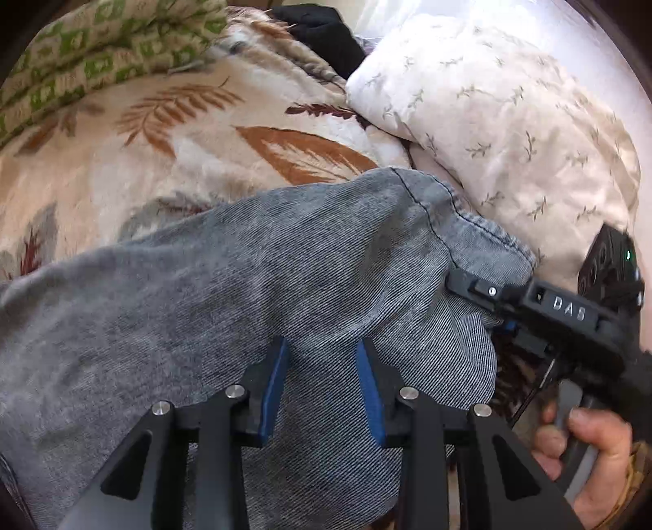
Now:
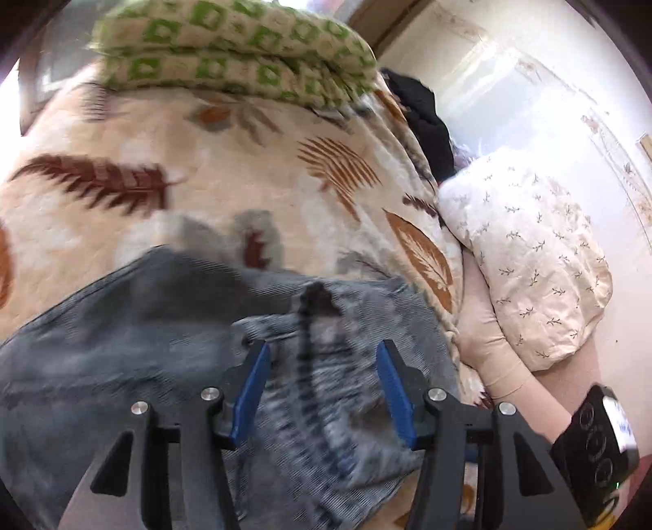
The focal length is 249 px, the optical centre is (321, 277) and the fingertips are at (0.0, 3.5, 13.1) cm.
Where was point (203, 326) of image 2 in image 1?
out of view
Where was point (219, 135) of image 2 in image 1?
[40, 151]
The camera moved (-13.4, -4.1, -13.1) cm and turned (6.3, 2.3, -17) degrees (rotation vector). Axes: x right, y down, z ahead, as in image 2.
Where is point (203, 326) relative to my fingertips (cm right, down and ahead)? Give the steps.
Match in image 1: out of view, so can't triangulate
Depth by eye ≈ 13.7 cm
Right of the camera ≈ -7.1 cm
Down from the camera ≈ 3.0 cm
Offset = (right, down, depth) - fingertips = (-7.1, 3.0, 13.7) - (0.0, 3.5, 13.1) = (-7.1, -0.5, 0.6) cm
Between the fingers? no
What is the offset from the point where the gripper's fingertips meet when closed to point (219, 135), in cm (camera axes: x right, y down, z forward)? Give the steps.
Match in image 1: (40, 151)
Lens distortion: too large to triangulate
Depth by eye ≈ 23.5 cm
Right of the camera ≈ -11.8 cm
Down from the camera ≈ -16.3 cm
Offset = (right, down, depth) - fingertips = (-11.8, -16.3, 23.5) - (0.0, 3.5, 13.1) = (-11.8, -19.8, 10.4) cm
Between the fingers? no
